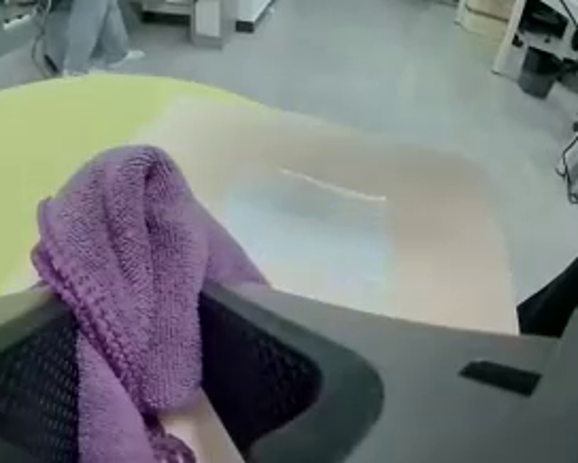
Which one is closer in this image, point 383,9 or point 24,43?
point 24,43

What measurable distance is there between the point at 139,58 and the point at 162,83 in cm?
177.9

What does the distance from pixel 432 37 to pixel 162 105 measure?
3130mm

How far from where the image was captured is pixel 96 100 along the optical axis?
0.306m

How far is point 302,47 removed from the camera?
208.1cm

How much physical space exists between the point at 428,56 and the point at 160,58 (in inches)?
79.84

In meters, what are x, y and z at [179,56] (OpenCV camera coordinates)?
(-0.643, -1.114, 1.760)

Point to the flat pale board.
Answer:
(370, 219)

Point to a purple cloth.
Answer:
[126, 260]

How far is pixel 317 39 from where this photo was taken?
2.214 metres

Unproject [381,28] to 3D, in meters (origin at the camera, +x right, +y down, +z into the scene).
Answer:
(0.928, -1.647, 2.552)

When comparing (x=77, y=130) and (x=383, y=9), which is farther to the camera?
(x=383, y=9)

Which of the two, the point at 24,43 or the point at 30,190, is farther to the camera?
the point at 24,43

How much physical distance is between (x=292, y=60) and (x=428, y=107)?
2.863 ft

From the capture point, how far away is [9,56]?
107.0 cm

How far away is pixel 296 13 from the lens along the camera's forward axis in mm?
2513

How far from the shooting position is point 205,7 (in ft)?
5.436

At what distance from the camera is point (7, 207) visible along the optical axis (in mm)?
202

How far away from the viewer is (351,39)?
90.68 inches
